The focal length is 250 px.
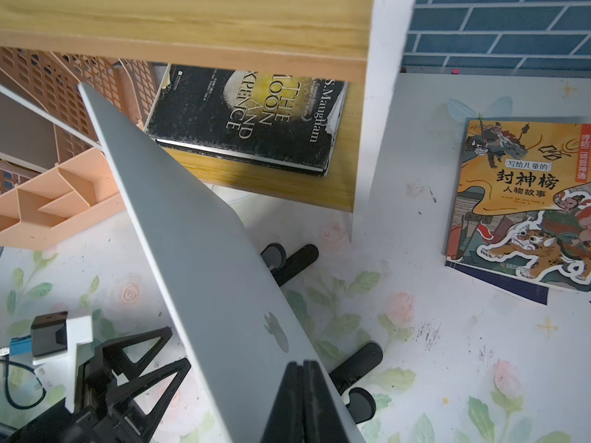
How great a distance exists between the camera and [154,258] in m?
0.08

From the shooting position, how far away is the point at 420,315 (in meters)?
0.38

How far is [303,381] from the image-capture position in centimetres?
7.9

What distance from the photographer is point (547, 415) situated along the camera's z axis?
32.2 centimetres

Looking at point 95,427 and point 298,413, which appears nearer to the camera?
point 298,413

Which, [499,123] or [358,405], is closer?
[358,405]

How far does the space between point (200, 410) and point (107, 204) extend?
377 mm

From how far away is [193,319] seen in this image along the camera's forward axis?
80 mm

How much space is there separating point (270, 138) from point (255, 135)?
0.063 feet

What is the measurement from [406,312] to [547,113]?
15.67 inches

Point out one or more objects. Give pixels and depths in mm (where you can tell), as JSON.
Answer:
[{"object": "lid", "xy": [200, 245]}, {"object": "black stand", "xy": [299, 260], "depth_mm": 420}]

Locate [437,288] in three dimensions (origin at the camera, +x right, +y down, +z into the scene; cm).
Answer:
(22.0, 9.7, 38.2)

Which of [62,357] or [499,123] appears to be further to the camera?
[499,123]

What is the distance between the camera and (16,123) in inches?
16.38

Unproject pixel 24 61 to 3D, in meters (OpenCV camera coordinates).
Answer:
(-0.469, -0.258, 0.442)

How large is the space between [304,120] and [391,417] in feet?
1.29

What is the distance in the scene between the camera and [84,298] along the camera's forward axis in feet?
1.54

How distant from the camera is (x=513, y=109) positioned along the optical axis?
0.44m
